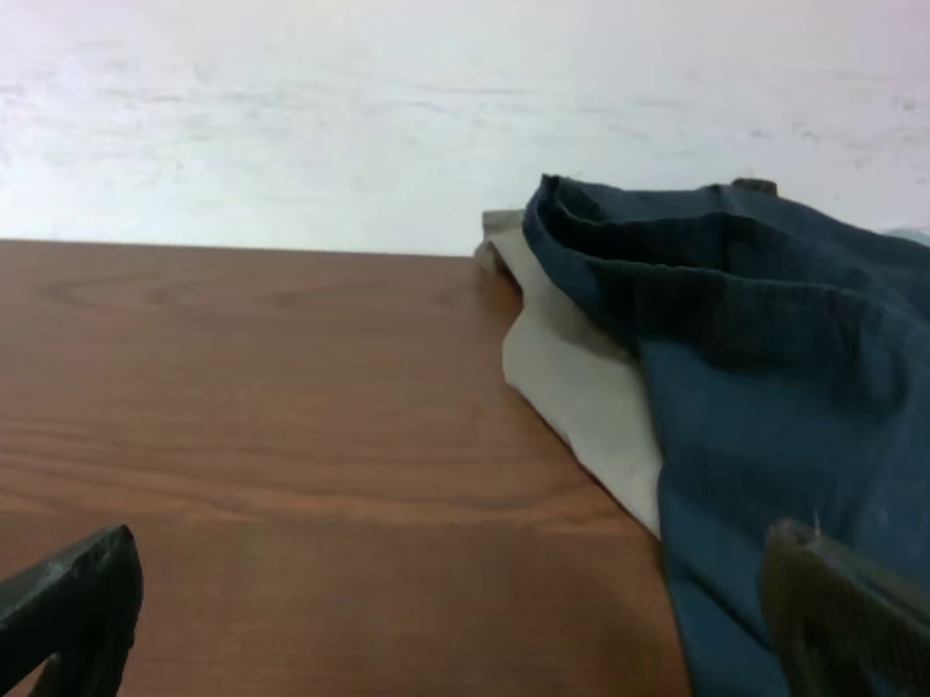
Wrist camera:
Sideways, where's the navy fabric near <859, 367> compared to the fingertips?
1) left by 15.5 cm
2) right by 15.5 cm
2
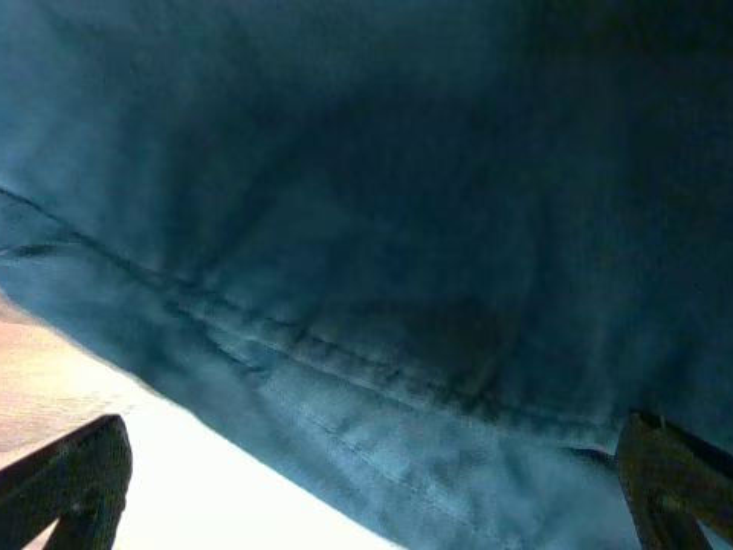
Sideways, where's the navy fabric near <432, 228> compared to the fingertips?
Right by 1.3 cm.
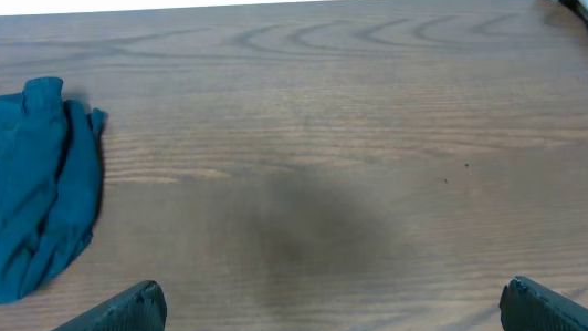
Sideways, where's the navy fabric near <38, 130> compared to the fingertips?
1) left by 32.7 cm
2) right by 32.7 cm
1
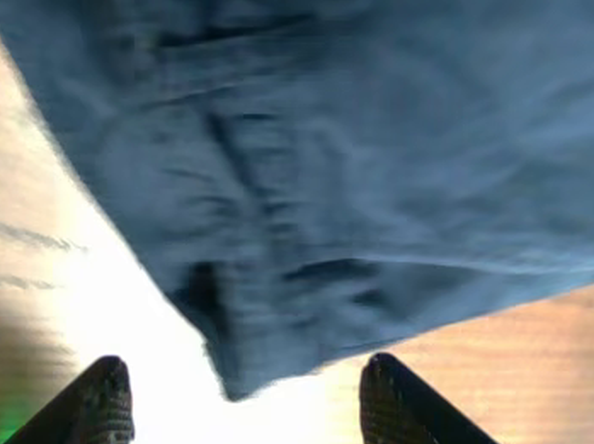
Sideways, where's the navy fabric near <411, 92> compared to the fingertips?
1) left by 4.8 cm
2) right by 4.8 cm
2
